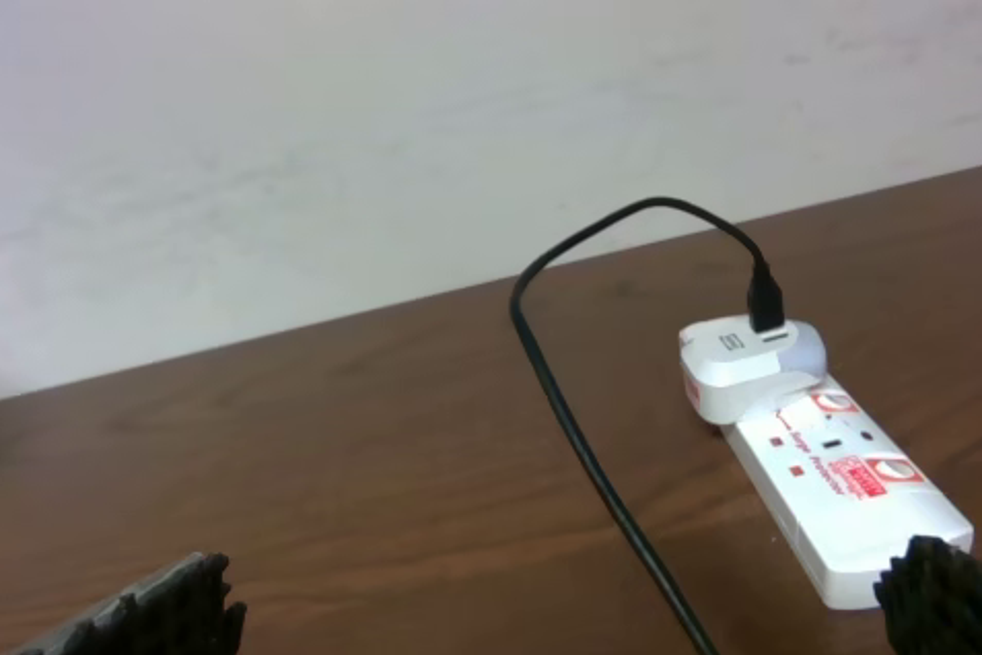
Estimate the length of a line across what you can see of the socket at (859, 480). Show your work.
Physical span ≈ 6.6 cm
Edge pixels: (781, 527), (905, 454)
Span in pixels = √((905 - 781)² + (527 - 454)²) = 144 px
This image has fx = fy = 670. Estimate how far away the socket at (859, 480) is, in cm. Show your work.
Distance = focal length × physical span / span in pixels = 670 × 6.6 / 144 = 30.7 cm
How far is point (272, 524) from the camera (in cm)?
39.0
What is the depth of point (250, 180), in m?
0.555
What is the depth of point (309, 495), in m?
0.406
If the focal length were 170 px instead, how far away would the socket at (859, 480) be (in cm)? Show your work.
Distance = focal length × physical span / span in pixels = 170 × 6.6 / 144 = 7.8 cm
